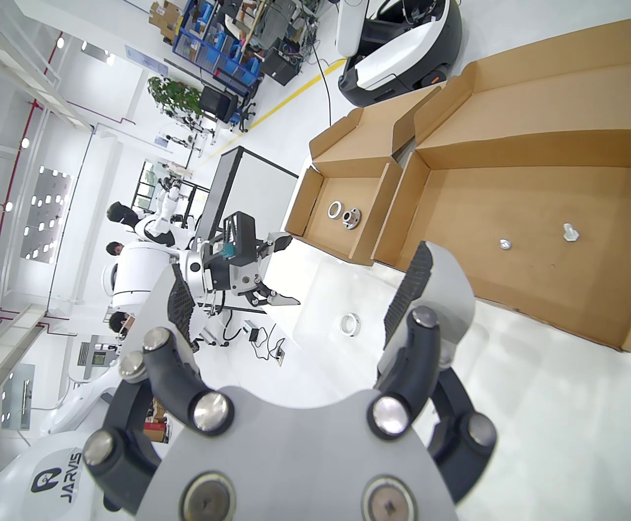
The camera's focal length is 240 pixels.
What's the distance from my viewpoint to the point at (316, 16)?
301.8cm
Tell me the distance from the viewpoint to the point at (89, 179).
492.3cm
At what distance from the camera does the point at (297, 20) appear?
316.8cm
Would you say the point at (393, 247) or the point at (515, 206) is farther from the camera?
The point at (393, 247)
Which lies at a shorter distance from the camera: the point at (357, 297) or the point at (452, 32)?
The point at (357, 297)
What's the straight distance from the point at (316, 16) over to the point at (452, 32)?
287.0cm
